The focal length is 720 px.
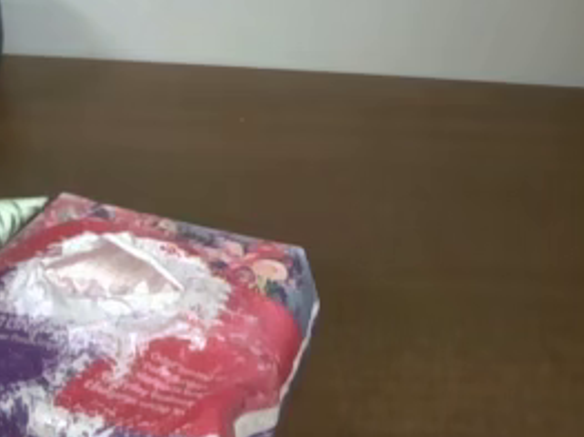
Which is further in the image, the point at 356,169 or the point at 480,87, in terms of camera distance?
the point at 480,87

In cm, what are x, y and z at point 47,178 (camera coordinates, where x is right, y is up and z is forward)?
(-15.3, 2.6, 45.9)

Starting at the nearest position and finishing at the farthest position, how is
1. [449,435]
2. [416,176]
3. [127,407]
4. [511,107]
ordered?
[127,407] → [449,435] → [416,176] → [511,107]

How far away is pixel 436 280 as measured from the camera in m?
0.397

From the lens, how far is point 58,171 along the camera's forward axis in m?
0.465

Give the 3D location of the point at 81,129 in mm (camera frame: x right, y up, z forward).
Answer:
(-149, 64, 514)

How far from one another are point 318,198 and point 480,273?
0.369ft

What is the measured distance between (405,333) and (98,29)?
1.286ft

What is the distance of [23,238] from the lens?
31.7 centimetres

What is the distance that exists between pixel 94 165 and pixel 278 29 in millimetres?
214

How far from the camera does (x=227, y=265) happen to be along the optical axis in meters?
0.304

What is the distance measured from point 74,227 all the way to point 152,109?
9.54 inches

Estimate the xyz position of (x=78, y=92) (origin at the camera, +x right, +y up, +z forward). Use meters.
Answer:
(-0.166, 0.099, 0.562)

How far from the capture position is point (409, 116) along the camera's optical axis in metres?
0.566

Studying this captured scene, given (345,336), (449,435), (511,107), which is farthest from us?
(511,107)

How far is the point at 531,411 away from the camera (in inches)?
12.79

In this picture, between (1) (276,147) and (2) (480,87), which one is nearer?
(1) (276,147)

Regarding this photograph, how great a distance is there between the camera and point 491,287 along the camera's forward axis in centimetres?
39.4

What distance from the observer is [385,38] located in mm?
606

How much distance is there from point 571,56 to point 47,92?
0.442m

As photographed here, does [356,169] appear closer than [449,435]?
No

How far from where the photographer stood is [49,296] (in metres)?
0.277

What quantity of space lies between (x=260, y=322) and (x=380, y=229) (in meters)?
0.169
